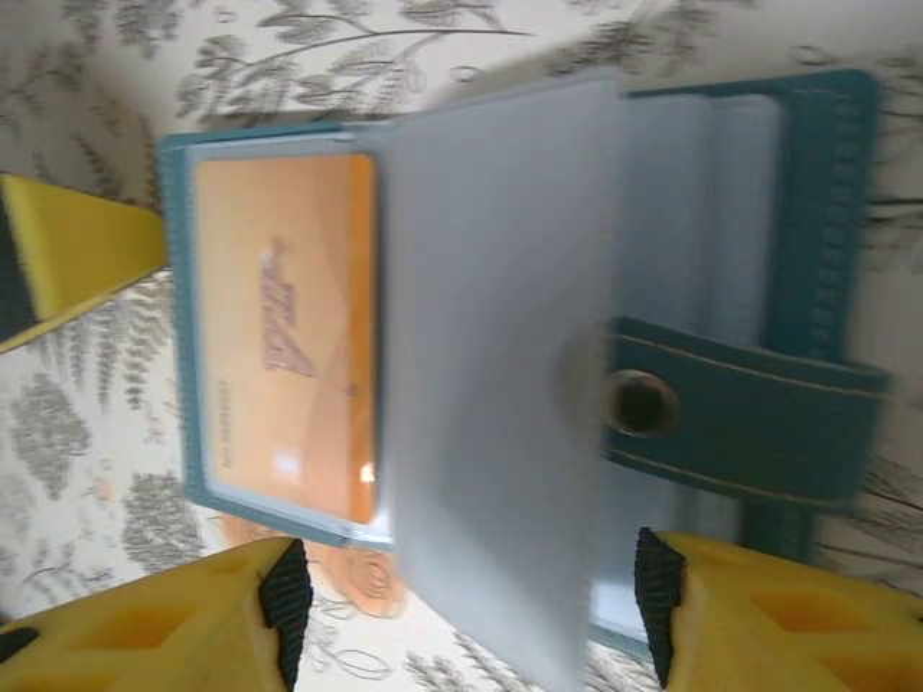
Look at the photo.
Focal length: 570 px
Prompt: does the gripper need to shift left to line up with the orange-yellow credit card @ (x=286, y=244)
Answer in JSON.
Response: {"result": true}

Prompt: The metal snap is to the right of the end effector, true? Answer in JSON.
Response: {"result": true}

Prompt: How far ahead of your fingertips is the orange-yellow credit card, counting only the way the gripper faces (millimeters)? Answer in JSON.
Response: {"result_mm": 62}

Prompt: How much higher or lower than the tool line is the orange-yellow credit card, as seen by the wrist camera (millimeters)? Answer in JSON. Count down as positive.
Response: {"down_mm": -37}

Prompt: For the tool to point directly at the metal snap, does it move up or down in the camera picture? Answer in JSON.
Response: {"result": "up"}

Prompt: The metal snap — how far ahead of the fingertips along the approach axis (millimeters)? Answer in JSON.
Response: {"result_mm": 8}

